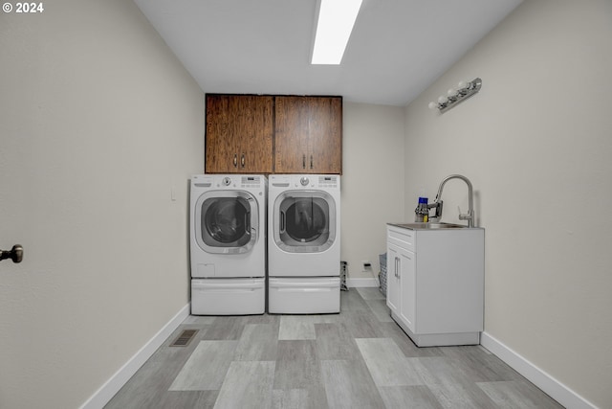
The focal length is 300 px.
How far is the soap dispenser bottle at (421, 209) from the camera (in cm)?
281.2
